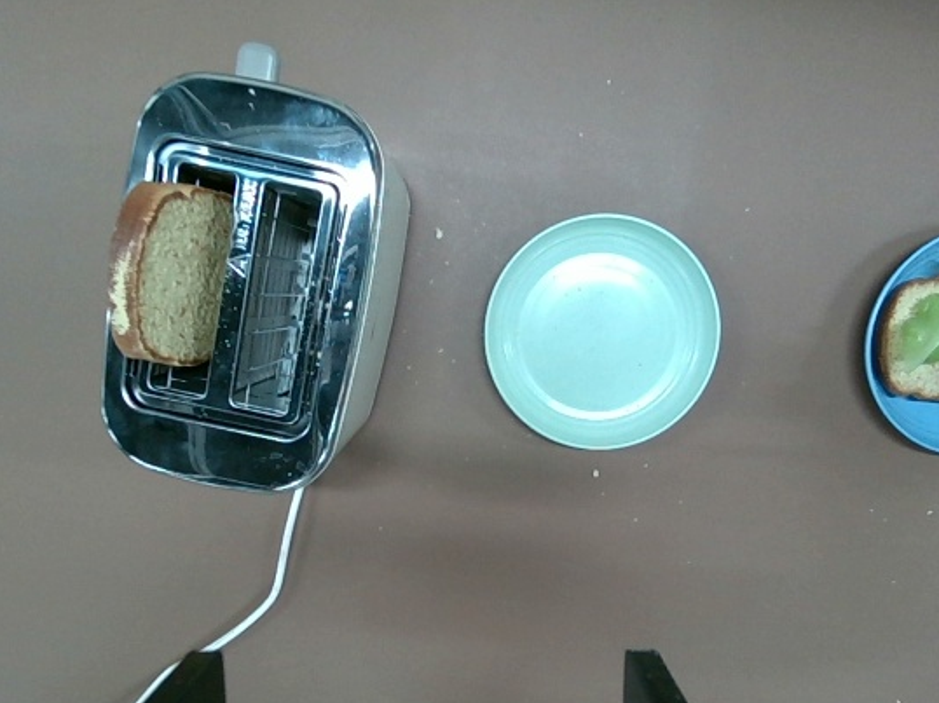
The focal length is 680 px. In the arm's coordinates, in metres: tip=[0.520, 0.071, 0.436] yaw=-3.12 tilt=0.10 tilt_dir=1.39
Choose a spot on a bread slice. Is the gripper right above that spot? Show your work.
Bread slice: at (171, 243)
Going straight down, the gripper lands at: (468, 383)
Offset right in the picture ≈ -0.160 m
Offset up in the picture ≈ 0.114 m
Picture right, in the arm's axes = (cos(yaw), sin(yaw)) = (cos(-3.12), sin(-3.12)) = (-1.000, -0.022)
Picture up, in the arm's axes = (-sin(yaw), cos(yaw)) = (0.022, -1.000)
Move = offset right × picture right + offset up × picture up = -0.160 × (-1.000, -0.022) + 0.114 × (0.022, -1.000) = (0.163, -0.110) m
Goal = tip + move = (0.520, 0.071) + (0.163, -0.110) = (0.683, -0.039) m
Length of the move = √(0.163² + (-0.110)²) = 0.197 m
Lined up (within 0.02 m)? 0.197 ≥ 0.02, so no
